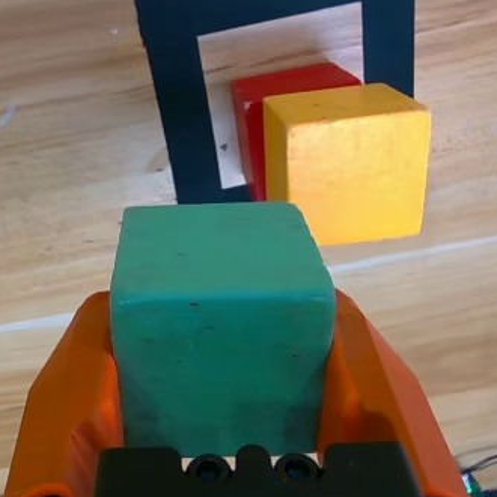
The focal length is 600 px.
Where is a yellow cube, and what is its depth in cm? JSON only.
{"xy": [347, 148], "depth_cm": 16.4}
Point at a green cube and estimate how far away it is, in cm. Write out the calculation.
Position in the image: (223, 291)
Edge pixels: (112, 331), (333, 327)
Size in the image = sqrt((333 - 112)^2 + (331 - 327)^2) = 221 px
Real size: about 4.2 cm
Distance = focal length * real size / size in the image = 600 * 4.2 / 221 = 11.4 cm
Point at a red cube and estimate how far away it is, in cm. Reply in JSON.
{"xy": [326, 76], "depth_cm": 21.2}
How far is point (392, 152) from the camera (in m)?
0.165
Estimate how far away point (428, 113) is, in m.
0.160
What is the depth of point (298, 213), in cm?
13.4
